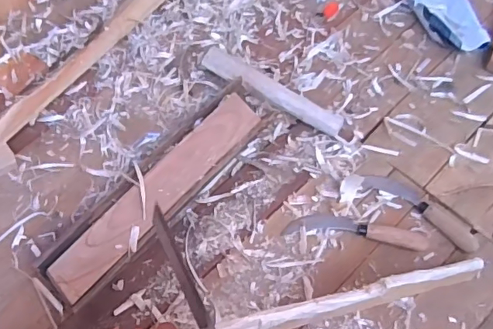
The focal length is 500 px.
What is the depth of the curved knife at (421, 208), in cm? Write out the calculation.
Edge pixels: (346, 177), (480, 247)
Physical size across the line of sight: about 22.7 cm
Apparent size = sqrt((480 - 346)^2 + (247 - 177)^2) = 151 px
Distance from the camera = focal length * physical size / apparent size = 500 * 22.7 / 151 = 75.2 cm
